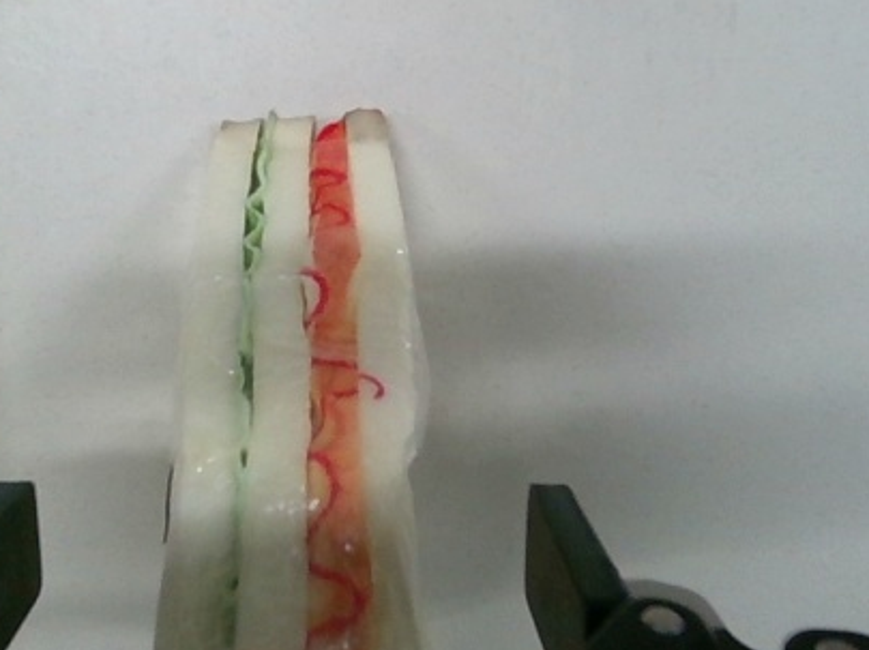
[request] to reach the tray @ (715, 170) the gripper should move how much each direction in its frame
[centimetres]
[reply] right 12.1 centimeters; up 5.5 centimeters; forward 9.2 centimeters
